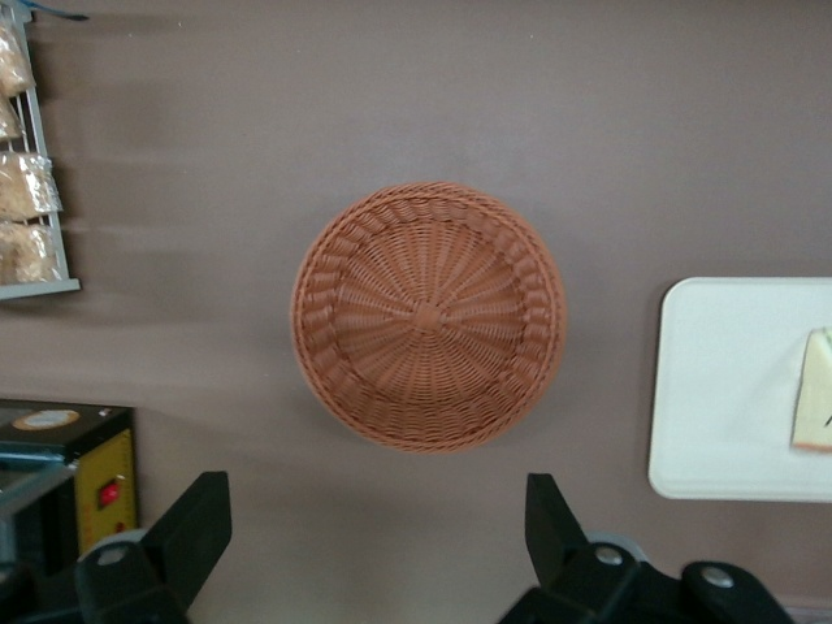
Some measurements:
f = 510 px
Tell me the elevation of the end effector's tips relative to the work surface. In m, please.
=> 0.434 m
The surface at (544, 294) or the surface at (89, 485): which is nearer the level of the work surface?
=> the surface at (544, 294)
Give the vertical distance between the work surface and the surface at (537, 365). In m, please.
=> 0.049 m
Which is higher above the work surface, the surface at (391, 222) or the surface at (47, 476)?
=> the surface at (47, 476)
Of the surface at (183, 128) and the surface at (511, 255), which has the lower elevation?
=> the surface at (183, 128)
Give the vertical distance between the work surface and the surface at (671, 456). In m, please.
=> 0.000 m
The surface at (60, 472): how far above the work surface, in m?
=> 0.129 m
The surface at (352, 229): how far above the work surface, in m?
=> 0.043 m
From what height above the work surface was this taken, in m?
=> 0.586 m
